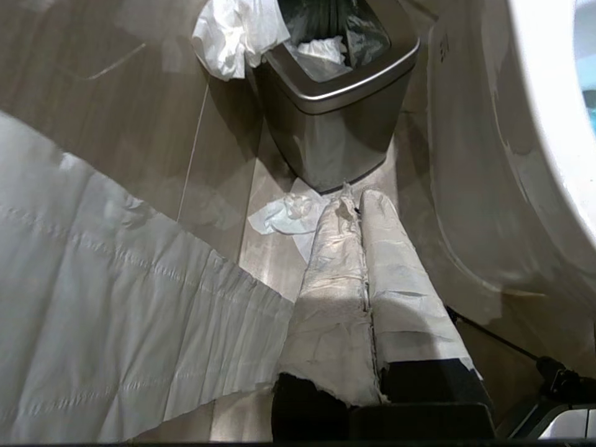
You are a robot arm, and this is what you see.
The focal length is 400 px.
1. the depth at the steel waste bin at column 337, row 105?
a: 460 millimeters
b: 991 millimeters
a
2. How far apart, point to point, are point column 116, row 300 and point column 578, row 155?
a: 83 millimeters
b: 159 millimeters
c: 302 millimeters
c
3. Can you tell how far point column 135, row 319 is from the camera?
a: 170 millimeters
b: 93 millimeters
a
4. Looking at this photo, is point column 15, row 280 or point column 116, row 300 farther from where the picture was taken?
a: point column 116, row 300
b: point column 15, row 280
a
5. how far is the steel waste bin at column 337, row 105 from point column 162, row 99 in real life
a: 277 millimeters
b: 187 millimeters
b
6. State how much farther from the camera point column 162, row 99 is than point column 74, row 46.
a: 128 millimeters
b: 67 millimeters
a
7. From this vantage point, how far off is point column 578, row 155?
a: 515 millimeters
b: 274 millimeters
b
